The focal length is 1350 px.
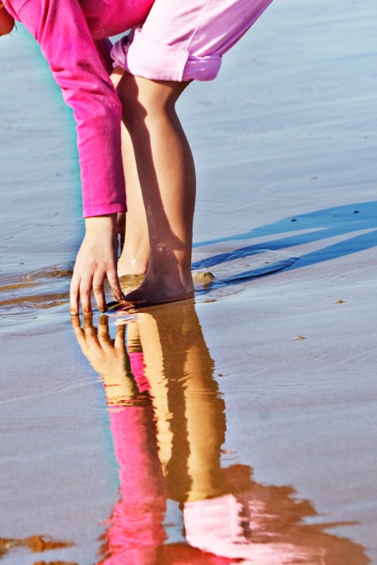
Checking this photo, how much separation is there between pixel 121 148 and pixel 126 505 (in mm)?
1244

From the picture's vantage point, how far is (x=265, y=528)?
2.09m

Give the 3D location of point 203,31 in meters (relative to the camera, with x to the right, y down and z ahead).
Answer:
(0.04, -0.58, 3.10)

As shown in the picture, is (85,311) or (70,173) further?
(70,173)

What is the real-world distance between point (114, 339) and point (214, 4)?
2.64 ft

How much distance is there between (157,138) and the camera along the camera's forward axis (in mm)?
3193

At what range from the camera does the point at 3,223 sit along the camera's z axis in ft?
13.6

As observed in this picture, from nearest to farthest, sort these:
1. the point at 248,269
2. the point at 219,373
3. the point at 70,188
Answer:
the point at 219,373, the point at 248,269, the point at 70,188

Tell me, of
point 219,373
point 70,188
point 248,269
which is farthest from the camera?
point 70,188

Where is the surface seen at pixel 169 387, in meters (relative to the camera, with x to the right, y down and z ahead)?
(-0.04, 0.21, 2.74)

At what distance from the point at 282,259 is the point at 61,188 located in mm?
1105

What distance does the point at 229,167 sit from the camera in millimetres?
4486

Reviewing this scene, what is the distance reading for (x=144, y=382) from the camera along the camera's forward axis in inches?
110

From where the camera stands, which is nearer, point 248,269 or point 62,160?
point 248,269

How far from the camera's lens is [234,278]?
11.4 ft

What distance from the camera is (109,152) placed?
9.23 feet

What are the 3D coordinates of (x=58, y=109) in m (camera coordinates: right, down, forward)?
(-0.54, -0.72, 5.55)

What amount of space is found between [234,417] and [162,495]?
328 millimetres

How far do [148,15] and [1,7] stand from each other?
396 millimetres

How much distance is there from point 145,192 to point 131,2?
46cm

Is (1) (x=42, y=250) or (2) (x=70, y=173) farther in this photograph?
(2) (x=70, y=173)

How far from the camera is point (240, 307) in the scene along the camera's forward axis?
319 centimetres

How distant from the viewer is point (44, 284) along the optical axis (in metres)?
3.58
